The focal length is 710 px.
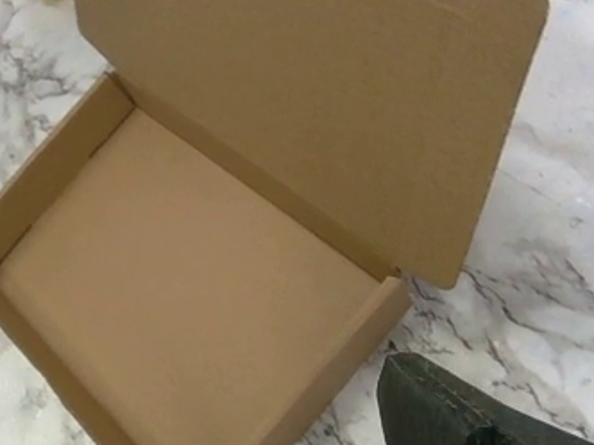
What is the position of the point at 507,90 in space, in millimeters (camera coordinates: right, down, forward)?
(57, -36, 203)

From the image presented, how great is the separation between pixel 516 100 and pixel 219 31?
0.133m

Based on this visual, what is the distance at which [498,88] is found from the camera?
20.5 centimetres

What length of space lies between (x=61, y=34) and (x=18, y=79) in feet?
0.130

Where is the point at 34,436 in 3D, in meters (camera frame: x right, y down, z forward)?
(-0.131, 0.107, 0.333)

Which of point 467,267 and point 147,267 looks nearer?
point 467,267

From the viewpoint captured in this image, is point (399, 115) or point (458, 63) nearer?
point (458, 63)

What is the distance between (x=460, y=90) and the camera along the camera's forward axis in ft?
0.707

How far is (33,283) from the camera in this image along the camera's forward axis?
0.370 metres

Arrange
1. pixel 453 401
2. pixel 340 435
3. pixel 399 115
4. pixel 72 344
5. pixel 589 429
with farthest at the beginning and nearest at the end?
1. pixel 72 344
2. pixel 340 435
3. pixel 589 429
4. pixel 399 115
5. pixel 453 401

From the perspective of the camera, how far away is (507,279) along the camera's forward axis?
0.293 m

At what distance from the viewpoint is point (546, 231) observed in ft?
0.970

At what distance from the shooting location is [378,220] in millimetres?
269

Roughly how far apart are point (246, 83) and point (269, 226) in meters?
0.074

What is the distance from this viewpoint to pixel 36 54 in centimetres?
44.6

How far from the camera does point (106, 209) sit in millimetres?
373

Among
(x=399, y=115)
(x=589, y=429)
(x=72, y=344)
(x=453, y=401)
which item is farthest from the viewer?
(x=72, y=344)

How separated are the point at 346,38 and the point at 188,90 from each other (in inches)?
4.24

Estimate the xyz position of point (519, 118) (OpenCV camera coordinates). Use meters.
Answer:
(0.095, -0.044, 0.320)

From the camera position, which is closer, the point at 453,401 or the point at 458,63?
the point at 453,401

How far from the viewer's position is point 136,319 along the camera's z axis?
34.0 centimetres
